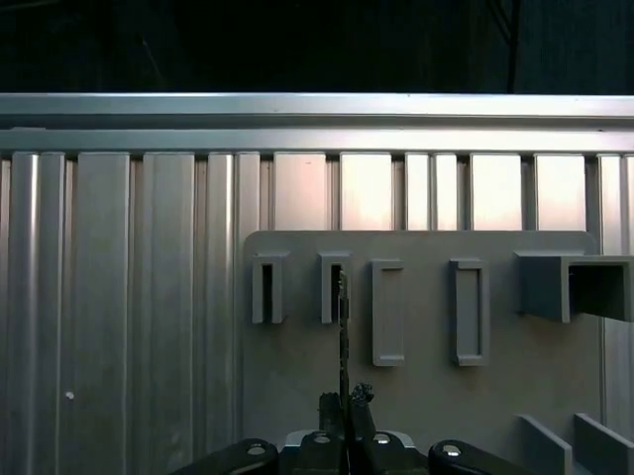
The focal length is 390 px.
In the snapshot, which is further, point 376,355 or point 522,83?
point 522,83

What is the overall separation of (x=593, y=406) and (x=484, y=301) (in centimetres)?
9.4

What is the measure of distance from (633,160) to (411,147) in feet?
0.450

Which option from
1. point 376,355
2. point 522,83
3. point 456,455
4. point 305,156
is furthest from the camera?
point 522,83

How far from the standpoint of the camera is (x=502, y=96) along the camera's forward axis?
23.8 cm

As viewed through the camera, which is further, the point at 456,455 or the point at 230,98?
the point at 230,98

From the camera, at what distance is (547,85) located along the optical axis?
105.5 cm

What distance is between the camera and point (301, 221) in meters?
0.233

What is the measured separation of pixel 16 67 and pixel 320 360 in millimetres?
1253

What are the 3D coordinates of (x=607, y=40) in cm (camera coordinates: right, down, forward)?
(80.5, -55.9, 107.1)

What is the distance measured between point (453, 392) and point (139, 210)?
21.4 cm

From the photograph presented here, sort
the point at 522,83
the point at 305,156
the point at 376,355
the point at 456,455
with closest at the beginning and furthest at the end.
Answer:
the point at 456,455, the point at 376,355, the point at 305,156, the point at 522,83

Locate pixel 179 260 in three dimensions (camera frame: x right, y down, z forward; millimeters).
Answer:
(-80, 11, 232)

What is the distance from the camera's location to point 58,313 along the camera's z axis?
0.756 feet

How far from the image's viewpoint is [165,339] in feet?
0.757

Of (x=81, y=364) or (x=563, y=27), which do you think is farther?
(x=563, y=27)

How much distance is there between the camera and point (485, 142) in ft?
0.777

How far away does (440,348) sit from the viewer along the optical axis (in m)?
0.227

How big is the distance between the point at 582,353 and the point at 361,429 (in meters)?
0.180

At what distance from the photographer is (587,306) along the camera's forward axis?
0.716 feet

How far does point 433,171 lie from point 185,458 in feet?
0.743

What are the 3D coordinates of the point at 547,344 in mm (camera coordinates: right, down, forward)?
(136, 60, 228)

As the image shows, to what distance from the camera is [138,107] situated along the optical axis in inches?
9.26
